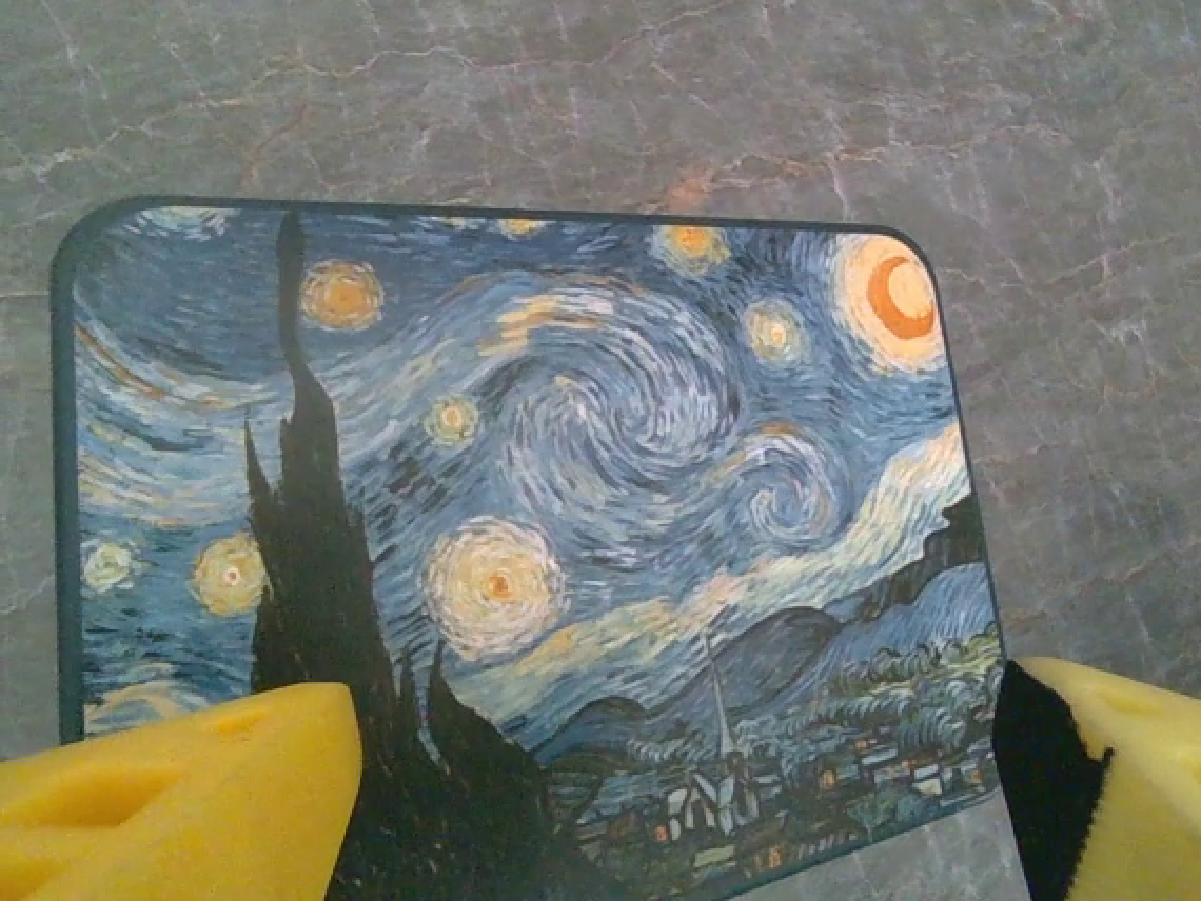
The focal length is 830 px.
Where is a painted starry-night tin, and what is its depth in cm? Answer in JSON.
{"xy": [529, 483], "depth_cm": 14.6}
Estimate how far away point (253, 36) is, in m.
0.21
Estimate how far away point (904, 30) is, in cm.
32.2
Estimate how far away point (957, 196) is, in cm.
31.6
